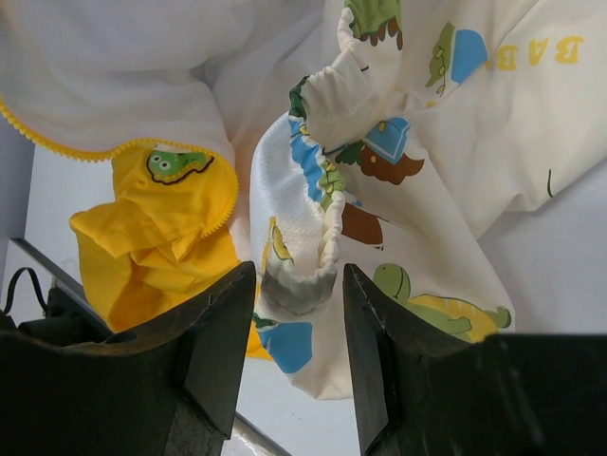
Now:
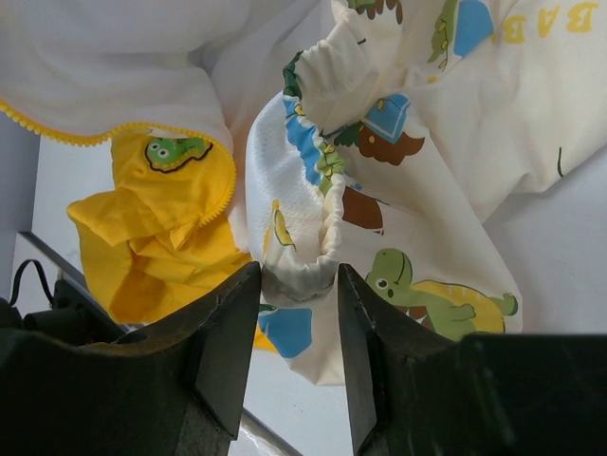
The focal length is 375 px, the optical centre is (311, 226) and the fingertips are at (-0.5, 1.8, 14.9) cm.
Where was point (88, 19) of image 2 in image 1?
[100, 39]
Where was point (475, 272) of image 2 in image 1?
[471, 286]
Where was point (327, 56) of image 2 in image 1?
[332, 81]
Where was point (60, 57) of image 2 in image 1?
[72, 76]
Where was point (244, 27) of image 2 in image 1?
[246, 44]
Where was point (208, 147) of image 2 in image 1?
[209, 160]
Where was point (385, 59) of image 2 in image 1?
[386, 83]
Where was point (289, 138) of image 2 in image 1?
[293, 156]
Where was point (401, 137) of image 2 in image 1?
[402, 158]
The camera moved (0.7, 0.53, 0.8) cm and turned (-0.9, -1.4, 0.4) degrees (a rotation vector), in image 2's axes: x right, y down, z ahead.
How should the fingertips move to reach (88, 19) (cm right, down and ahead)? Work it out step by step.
Match in image 1: (100, 39)
Lens distortion: small
Without the rotation = (100, 39) rotated by (0.9, 1.4, -0.4) degrees = (109, 36)
Parallax in x = 109 - 88 = 21 px
Pixels from centre = 109 - 311 = -202 px
Depth = (focal length * move right - pixels from centre * move ahead) / parallax = (375 * 0.7 - (-202) * 0.8) / 21 = (262.5 - (-161.6)) / 21 = 424.1 / 21 = 20.2 cm
Right of the camera: about -12.2 cm
Down from the camera: about -11.3 cm
Offset = (right, down, depth) - fingertips = (-12.2, -11.3, 20.2) - (-0.5, 1.8, 14.9) = (-11.7, -13.1, 5.3) cm
Is that point where the fingertips would close? no
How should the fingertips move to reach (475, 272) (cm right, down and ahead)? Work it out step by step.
Match in image 1: (471, 286)
Lens distortion: small
Without the rotation = (471, 286) rotated by (0.9, 1.4, -0.4) degrees = (482, 279)
Parallax in x = 482 - 475 = 7 px, too small to triangulate
Depth by eye: about 18.7 cm
Right of the camera = (x - centre x) * depth / focal length = (475 - 311) * 18.7 / 375 = 8.2 cm
Down from the camera = (y - centre y) * depth / focal length = (272 - 226) * 18.7 / 375 = 2.3 cm
Offset = (right, down, depth) - fingertips = (8.2, 2.3, 18.7) - (-0.5, 1.8, 14.9) = (8.7, 0.5, 3.8) cm
Is that point where the fingertips would close? no
